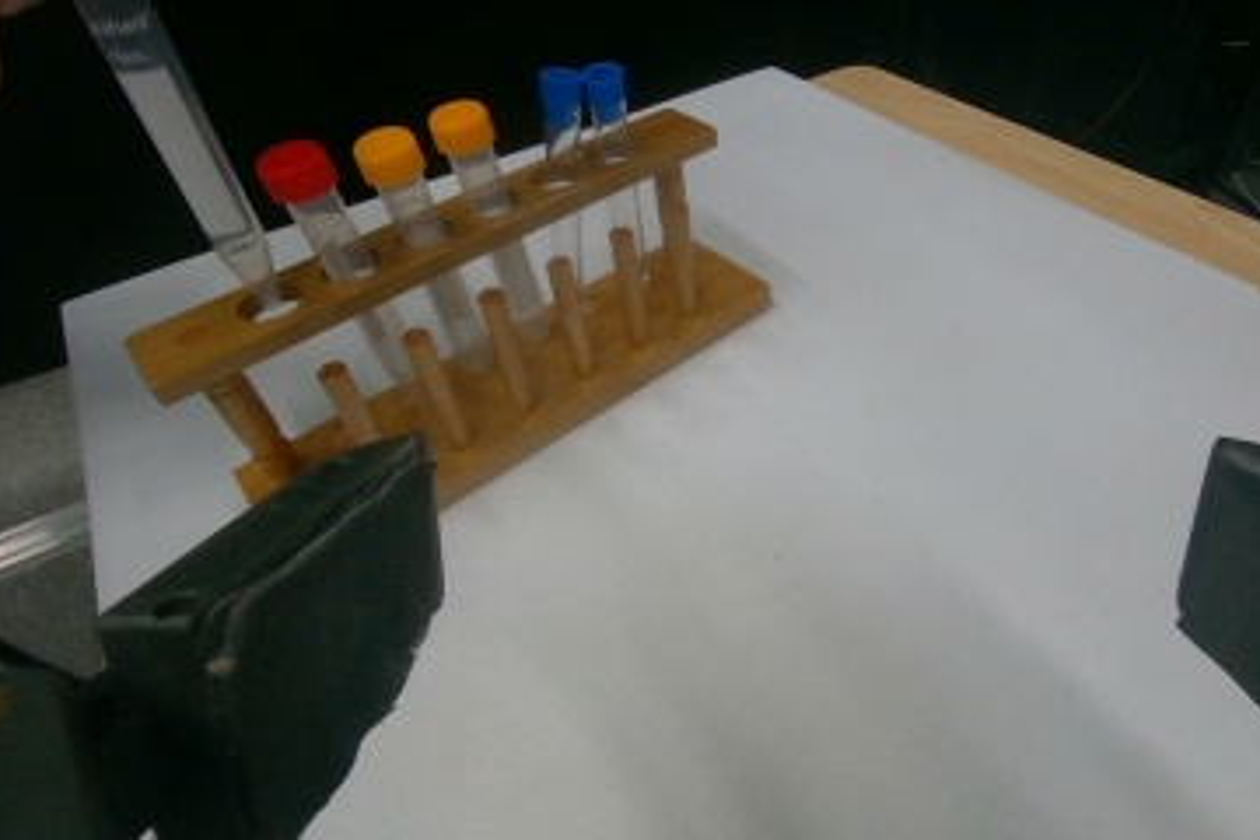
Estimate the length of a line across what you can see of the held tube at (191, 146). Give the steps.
Actual size ≈ 1.6 cm
Endpoints: (165, 161), (214, 133)
Size in pixels = √((214 − 165)² + (161 − 133)²) = 56 px
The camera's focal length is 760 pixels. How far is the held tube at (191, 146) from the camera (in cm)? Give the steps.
Distance = focal length × actual size ÷ size in pixels = 760 × 1.6 ÷ 56 = 21.7 cm
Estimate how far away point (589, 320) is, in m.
0.36
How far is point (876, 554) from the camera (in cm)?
27.7
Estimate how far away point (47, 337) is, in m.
1.03
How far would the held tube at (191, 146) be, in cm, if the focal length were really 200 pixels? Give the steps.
Distance = focal length × actual size ÷ size in pixels = 200 × 1.6 ÷ 56 = 5.7 cm
